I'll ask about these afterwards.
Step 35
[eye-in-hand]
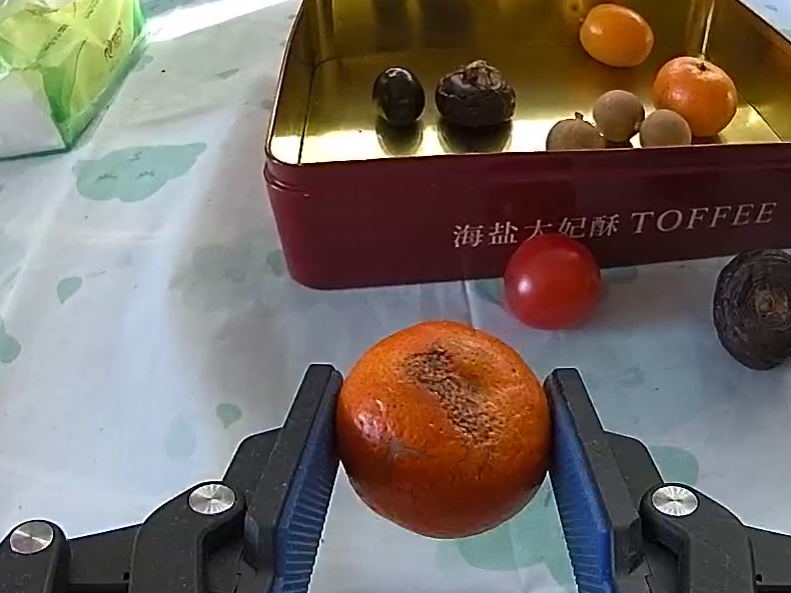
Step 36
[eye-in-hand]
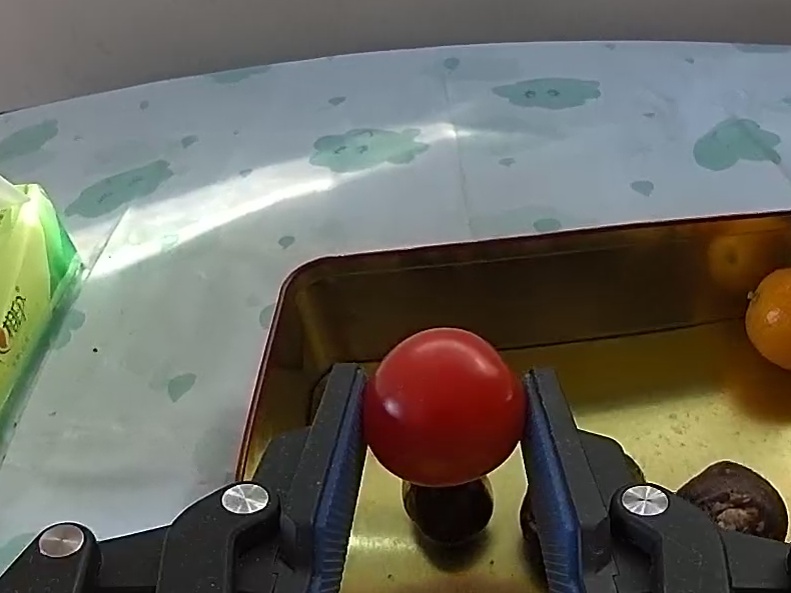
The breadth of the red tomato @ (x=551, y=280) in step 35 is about 3.0 cm.
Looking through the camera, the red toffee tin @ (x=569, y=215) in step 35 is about 19.8 cm away.
